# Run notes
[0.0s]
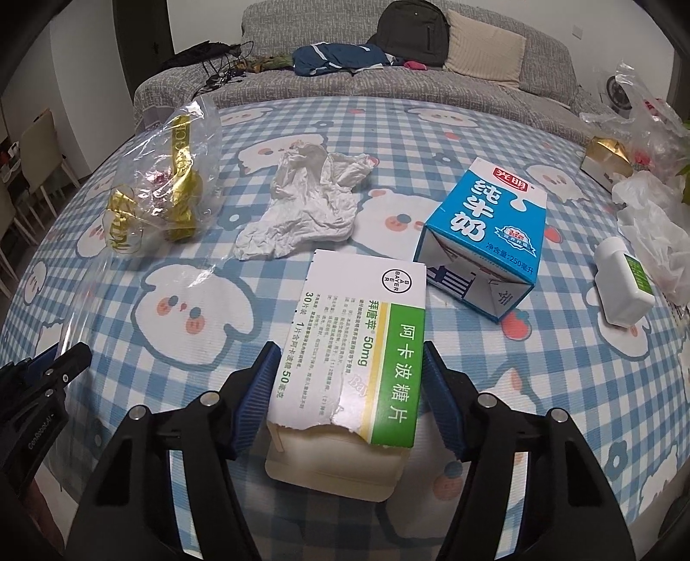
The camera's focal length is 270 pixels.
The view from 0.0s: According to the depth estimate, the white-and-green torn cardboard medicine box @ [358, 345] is 110 mm from the camera.
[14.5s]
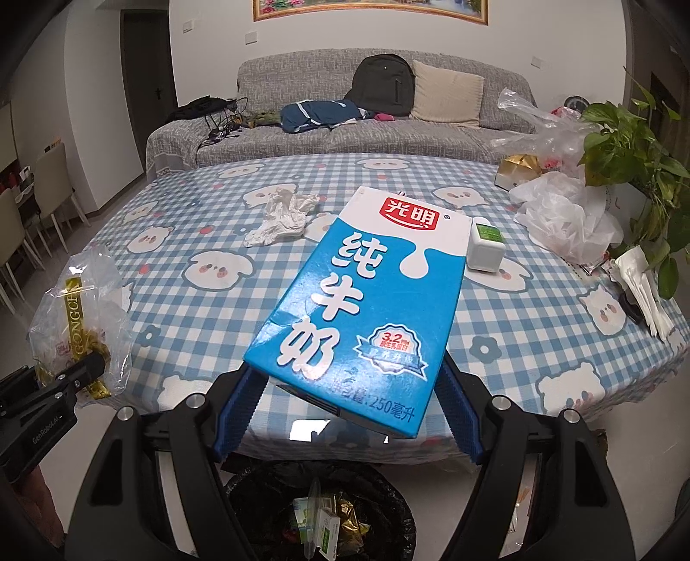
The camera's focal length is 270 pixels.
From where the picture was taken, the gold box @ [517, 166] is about 421 mm away.
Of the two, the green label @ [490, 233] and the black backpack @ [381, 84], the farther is the black backpack.
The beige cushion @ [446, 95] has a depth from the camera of 1138 mm.
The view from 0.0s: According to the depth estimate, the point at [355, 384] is 99 mm from the camera.
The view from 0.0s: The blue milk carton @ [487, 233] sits 123 mm from the camera.
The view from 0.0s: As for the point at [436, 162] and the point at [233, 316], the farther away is the point at [436, 162].
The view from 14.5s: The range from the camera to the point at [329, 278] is 103 mm.
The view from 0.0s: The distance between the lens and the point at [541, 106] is 734 mm.
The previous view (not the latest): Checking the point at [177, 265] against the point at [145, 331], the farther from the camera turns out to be the point at [177, 265].
